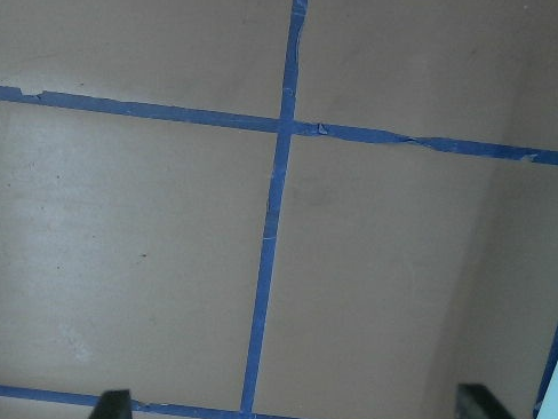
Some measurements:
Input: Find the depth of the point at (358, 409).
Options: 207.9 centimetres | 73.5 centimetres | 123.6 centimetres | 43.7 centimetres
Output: 43.7 centimetres
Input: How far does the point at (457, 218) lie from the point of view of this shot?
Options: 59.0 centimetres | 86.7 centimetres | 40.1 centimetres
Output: 40.1 centimetres
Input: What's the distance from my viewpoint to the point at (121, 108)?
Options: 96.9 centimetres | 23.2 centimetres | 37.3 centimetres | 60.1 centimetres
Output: 37.3 centimetres
